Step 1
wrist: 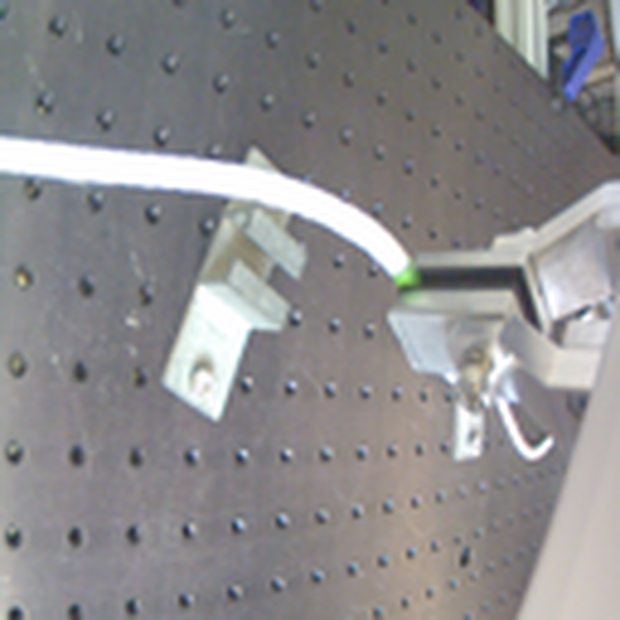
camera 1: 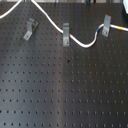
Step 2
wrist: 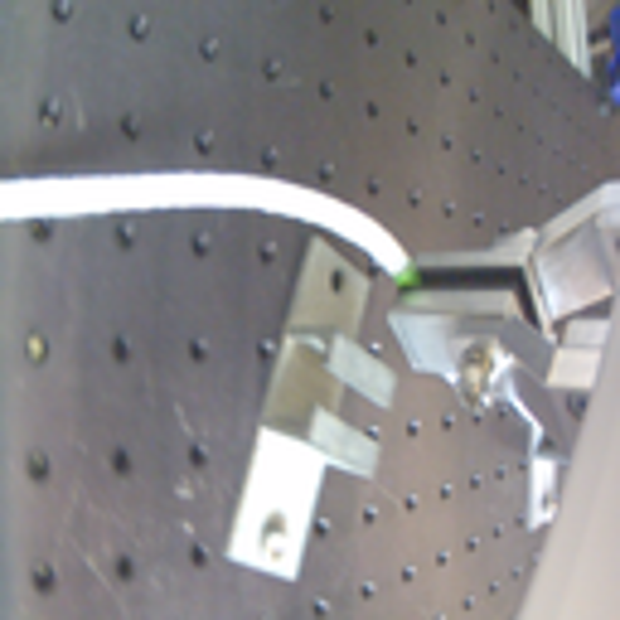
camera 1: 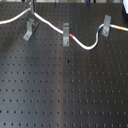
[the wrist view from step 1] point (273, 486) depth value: 23.9cm.
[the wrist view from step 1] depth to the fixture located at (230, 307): 21.8cm.
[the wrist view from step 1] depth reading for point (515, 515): 38.0cm.
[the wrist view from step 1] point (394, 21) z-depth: 29.1cm.
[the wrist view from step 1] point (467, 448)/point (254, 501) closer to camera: Point (254, 501).
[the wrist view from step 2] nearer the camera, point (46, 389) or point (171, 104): Point (46, 389).
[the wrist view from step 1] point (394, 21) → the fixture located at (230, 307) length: 17.4cm.
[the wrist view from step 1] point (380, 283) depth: 28.1cm.
